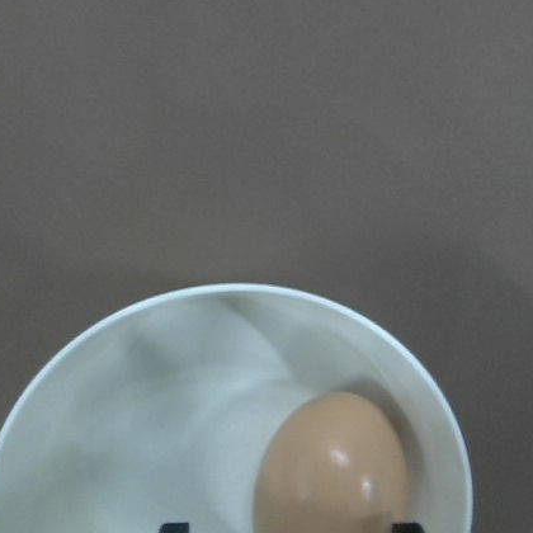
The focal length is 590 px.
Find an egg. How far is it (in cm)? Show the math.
Position in the image: (331, 476)
Edge pixels: (262, 462), (405, 462)
Apparent size = 405 - 262 = 143 px
Physical size ≈ 3.9 cm
Depth = focal length × physical size / apparent size = 590 × 3.9 / 143 = 16.1 cm
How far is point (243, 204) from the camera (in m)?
0.182
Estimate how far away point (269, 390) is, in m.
0.184
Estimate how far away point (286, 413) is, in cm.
18.5
